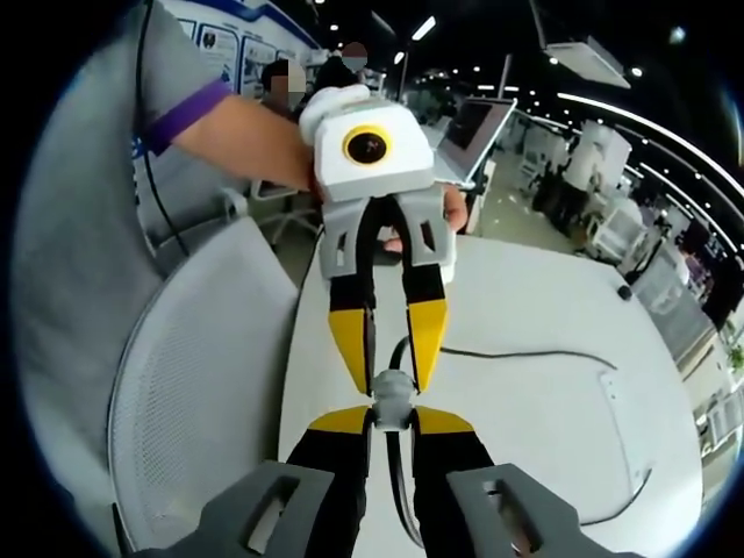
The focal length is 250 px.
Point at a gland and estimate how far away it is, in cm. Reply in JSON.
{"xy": [394, 402], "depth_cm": 10.5}
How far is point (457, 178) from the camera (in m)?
0.52
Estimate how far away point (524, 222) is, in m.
2.77
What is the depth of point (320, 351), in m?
0.33
